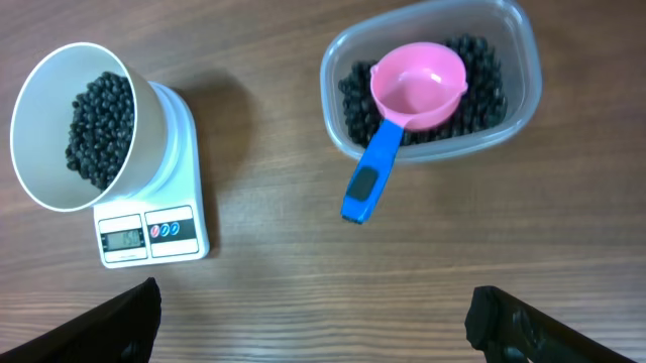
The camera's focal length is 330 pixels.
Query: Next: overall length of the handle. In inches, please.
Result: About 3.2 inches
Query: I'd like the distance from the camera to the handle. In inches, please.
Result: About 9.5 inches
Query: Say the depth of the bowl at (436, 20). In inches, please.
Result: About 10.4 inches
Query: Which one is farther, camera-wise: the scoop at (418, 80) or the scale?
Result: The scale
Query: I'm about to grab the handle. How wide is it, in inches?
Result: About 0.9 inches
